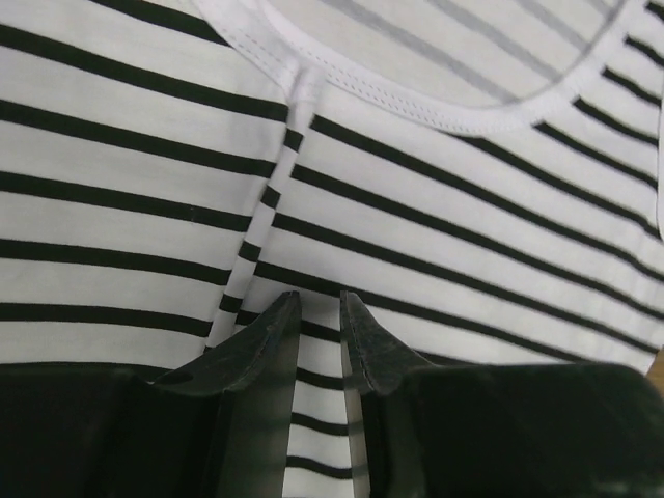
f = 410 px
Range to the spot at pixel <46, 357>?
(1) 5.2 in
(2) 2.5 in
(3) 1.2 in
(1) 5.2 in
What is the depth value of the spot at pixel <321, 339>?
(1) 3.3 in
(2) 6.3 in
(2) 6.3 in
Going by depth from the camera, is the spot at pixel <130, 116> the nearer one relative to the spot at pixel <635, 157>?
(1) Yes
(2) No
(1) Yes
